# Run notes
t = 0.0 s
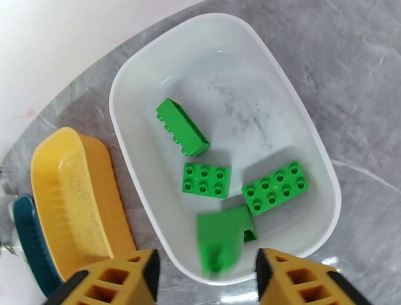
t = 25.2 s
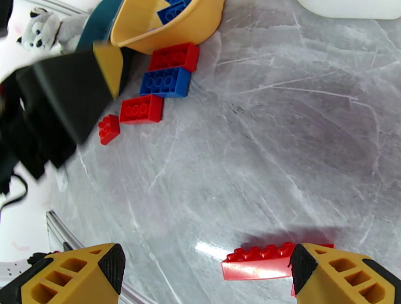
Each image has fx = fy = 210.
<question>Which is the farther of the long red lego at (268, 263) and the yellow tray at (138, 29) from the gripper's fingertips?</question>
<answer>the yellow tray</answer>
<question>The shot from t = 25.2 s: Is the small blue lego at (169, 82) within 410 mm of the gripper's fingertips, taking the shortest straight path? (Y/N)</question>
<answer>Y</answer>
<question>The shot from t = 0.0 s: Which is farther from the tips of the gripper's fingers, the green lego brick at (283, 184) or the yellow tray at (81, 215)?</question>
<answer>the yellow tray</answer>
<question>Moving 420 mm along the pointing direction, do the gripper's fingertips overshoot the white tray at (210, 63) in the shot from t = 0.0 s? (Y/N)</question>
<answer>Y</answer>
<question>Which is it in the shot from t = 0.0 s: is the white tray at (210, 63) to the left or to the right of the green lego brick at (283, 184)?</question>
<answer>left</answer>
